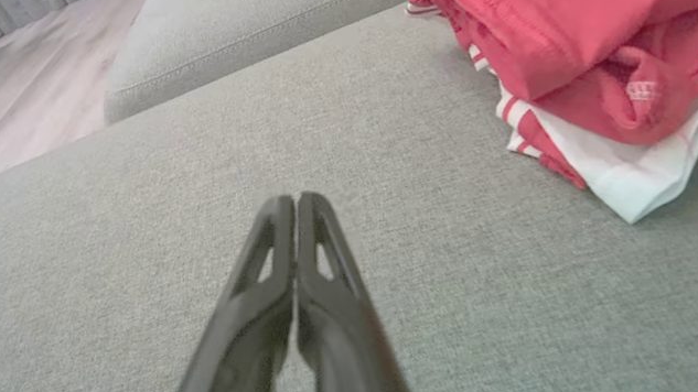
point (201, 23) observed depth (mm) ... 662
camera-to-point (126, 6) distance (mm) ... 2775
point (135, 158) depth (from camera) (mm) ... 352
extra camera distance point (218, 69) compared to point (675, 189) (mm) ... 456
